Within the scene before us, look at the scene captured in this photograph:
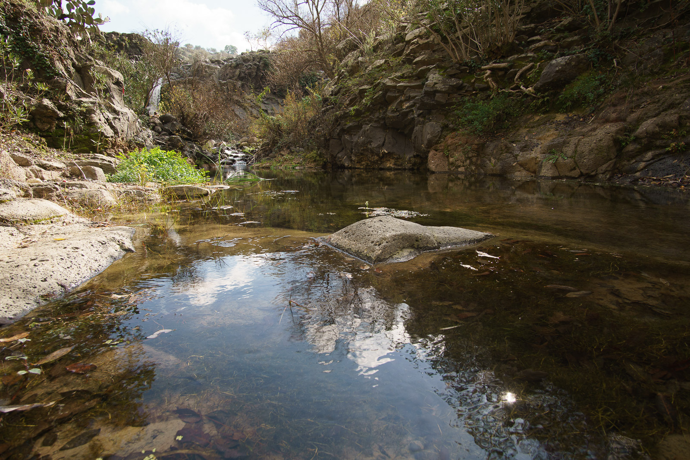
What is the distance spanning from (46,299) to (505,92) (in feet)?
45.2

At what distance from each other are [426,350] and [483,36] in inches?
587

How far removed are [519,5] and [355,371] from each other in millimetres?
16225

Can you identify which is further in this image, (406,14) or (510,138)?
(406,14)

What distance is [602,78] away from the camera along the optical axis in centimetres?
935

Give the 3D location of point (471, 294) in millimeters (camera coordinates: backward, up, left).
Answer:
(-2402, -486, -957)

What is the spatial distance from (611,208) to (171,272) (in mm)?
6489

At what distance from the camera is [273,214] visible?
5.88 meters

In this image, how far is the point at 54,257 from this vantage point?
9.14ft

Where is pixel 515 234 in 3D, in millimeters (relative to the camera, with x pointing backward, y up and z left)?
(-3979, -54, -2130)

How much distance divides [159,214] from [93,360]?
451 centimetres

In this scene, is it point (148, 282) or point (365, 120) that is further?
point (365, 120)

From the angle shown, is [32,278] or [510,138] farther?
[510,138]

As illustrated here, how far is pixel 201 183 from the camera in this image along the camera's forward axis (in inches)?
340

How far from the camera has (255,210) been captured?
6.27 metres

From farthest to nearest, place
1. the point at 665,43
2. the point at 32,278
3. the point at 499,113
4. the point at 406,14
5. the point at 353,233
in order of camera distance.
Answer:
the point at 406,14 > the point at 499,113 > the point at 665,43 > the point at 353,233 > the point at 32,278

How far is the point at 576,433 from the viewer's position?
4.08 ft

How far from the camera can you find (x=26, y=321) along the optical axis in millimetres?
2109

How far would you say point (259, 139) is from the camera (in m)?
24.9

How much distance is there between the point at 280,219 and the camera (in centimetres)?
548

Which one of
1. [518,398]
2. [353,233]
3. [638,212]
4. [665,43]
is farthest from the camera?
[665,43]

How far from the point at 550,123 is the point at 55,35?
1573 centimetres

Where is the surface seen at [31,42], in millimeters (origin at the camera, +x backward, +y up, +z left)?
(-8961, 5291, 8836)
